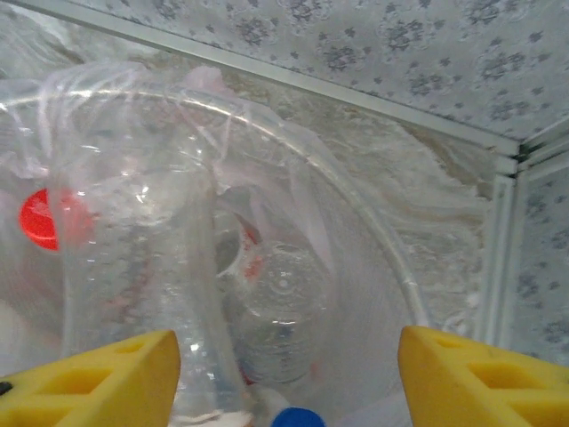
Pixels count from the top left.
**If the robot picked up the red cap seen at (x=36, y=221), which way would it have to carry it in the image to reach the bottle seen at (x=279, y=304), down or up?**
down

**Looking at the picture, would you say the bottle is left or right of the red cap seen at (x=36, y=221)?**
right

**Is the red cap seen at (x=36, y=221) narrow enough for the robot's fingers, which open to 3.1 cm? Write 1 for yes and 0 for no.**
1

